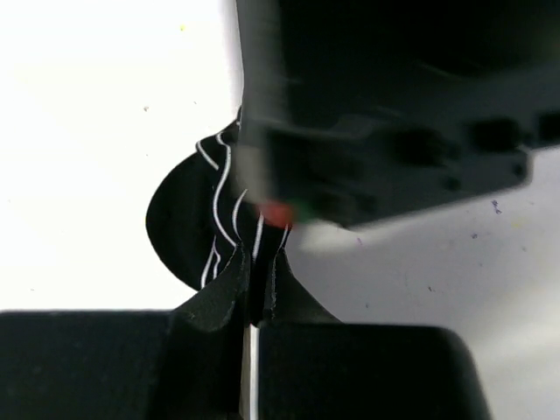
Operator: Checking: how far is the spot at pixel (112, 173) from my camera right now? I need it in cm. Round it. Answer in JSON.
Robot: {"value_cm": 17}
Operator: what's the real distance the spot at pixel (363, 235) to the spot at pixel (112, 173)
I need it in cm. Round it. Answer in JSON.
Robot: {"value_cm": 13}
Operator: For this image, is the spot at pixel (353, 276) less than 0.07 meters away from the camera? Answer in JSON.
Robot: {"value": false}
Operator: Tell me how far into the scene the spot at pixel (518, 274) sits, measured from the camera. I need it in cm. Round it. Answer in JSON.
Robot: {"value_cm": 15}
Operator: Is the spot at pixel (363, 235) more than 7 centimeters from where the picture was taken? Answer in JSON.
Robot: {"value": true}
